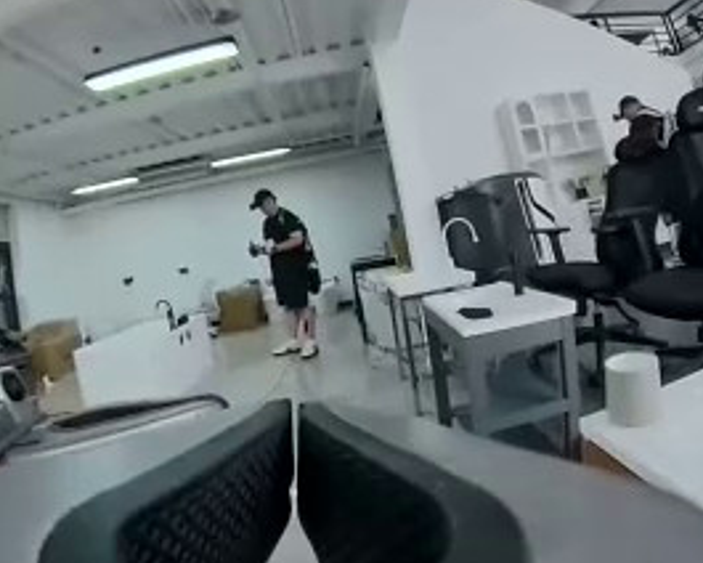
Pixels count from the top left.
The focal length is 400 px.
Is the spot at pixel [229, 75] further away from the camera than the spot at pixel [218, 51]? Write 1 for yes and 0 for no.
1

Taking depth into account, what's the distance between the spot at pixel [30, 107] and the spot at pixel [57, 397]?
~2.93 metres

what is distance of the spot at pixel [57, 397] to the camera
~3.45 metres

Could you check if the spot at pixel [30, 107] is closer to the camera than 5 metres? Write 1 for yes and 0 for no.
1

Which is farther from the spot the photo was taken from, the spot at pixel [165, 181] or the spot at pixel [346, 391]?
the spot at pixel [165, 181]

